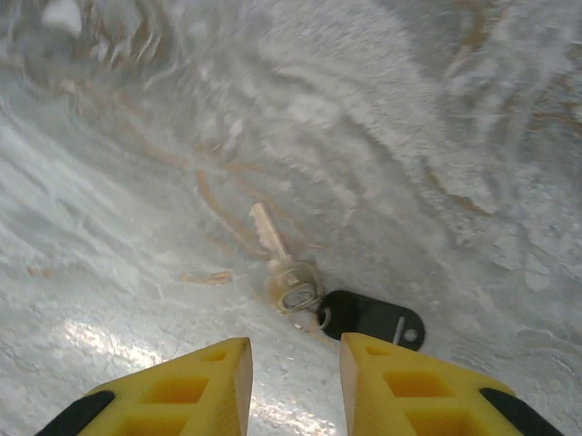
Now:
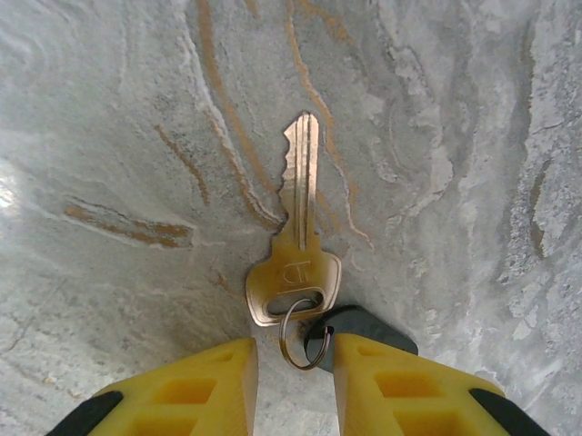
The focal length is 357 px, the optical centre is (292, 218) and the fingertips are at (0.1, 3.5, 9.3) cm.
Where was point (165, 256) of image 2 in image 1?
[223, 289]
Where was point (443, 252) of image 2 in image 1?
[386, 239]
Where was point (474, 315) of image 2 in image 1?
[460, 278]
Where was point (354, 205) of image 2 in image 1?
[304, 233]
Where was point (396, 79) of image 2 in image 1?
[290, 170]
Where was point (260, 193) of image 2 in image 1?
[252, 244]
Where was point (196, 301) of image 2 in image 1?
[246, 310]
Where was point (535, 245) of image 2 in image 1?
[469, 209]
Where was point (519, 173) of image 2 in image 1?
[405, 174]
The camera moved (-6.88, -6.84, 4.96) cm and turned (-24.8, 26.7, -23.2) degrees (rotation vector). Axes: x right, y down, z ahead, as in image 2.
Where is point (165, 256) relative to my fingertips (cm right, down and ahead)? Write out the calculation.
Same point in image 1: (223, 289)
Lens distortion: small
With the camera's turn undone = (223, 289) rotated by (24.8, -26.7, 23.2) degrees = (18, 46)
Shift in y = 46 - 256 = -210 px
Pixels from centre = 46 - 218 = -172 px
Depth = (focal length · move down - pixels from centre · move ahead) / shift = (357 · (-6.84) - (-172) · 4.96) / (-210) = (-2441.88 - (-853.12)) / (-210) = -1588.76 / (-210) = 7.6 cm
Right of the camera = (x - centre x) · depth / focal length = (165 - 292) · 7.6 / 357 = -2.7 cm
Down from the camera = (y - centre y) · depth / focal length = (256 - 218) · 7.6 / 357 = 0.8 cm
From the fingertips = (right, down, depth) - fingertips = (-2.7, 0.8, 7.6) - (0.1, 3.5, 9.3) = (-2.8, -2.7, -1.7) cm
Would the fingertips close on that exact spot? no
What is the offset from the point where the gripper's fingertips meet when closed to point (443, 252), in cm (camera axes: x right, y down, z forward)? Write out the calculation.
Same point in image 1: (386, 239)
Lens distortion: small
With the camera's turn undone = (386, 239) rotated by (24.8, -26.7, 23.2) degrees = (236, 83)
Shift in x = 236 - 443 = -207 px
Pixels from centre = 236 - 292 = -56 px
Depth = (focal length · move right - pixels from centre · move ahead) / shift = (357 · (-6.88) - (-56) · 4.96) / (-207) = (-2456.16 - (-277.76)) / (-207) = -2178.4 / (-207) = 10.5 cm
Right of the camera = (x - centre x) · depth / focal length = (443 - 292) · 10.5 / 357 = 4.4 cm
Down from the camera = (y - centre y) · depth / focal length = (252 - 218) · 10.5 / 357 = 1.0 cm
From the fingertips = (right, down, depth) - fingertips = (4.4, 1.0, 10.5) - (0.1, 3.5, 9.3) = (4.3, -2.5, 1.2) cm
Would the fingertips close on that exact spot? no
